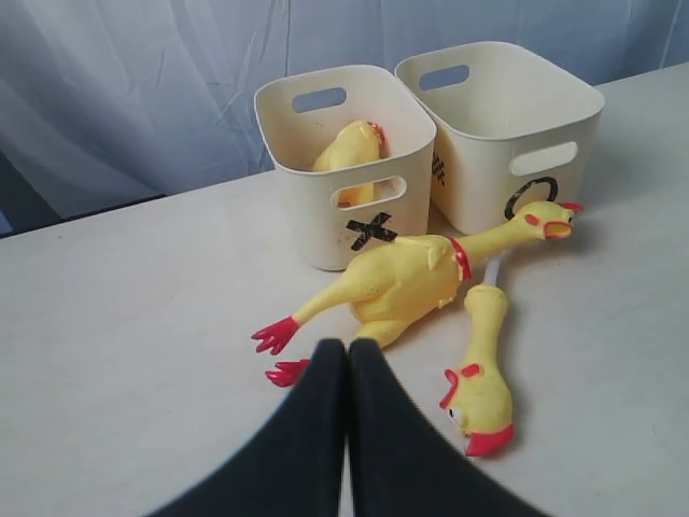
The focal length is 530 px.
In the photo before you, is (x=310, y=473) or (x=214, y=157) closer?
(x=310, y=473)

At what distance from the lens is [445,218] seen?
0.669m

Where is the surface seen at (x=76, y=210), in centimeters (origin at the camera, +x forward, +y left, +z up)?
(104.9, 52.3, 4.7)

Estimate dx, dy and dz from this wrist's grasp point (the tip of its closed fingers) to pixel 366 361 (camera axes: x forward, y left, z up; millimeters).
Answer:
(-17, -3, 7)

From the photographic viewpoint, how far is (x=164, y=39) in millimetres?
780

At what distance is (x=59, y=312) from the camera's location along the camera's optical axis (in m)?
0.605

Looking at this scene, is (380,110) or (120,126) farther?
(120,126)

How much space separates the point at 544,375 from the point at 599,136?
45.0 centimetres

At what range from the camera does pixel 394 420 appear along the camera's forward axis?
0.082 m

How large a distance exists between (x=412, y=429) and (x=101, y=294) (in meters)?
0.617

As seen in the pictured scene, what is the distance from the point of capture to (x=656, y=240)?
605mm

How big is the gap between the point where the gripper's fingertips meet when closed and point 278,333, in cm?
34.5

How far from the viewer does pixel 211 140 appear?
2.974 ft

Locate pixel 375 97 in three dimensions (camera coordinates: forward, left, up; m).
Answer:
(0.708, -0.042, 0.183)

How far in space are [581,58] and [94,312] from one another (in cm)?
94.6

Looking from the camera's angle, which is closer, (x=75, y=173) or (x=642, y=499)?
(x=642, y=499)

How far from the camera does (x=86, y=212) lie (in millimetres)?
1041

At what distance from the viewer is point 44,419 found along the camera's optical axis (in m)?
0.498

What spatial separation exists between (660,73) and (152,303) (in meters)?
0.899

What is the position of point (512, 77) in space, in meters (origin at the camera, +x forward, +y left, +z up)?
(0.729, -0.232, 0.215)

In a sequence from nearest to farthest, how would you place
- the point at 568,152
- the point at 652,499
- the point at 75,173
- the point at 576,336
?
the point at 652,499 → the point at 576,336 → the point at 568,152 → the point at 75,173

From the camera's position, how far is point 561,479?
1.355ft

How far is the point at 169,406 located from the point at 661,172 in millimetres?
660

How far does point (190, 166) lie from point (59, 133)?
0.224 metres

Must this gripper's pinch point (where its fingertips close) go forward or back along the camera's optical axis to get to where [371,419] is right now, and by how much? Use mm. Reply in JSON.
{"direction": "back", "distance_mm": 37}

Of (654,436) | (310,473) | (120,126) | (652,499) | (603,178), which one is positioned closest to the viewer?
(310,473)

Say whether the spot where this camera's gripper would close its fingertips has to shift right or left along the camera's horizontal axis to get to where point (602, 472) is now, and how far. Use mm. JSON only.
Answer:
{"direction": "right", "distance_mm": 199}
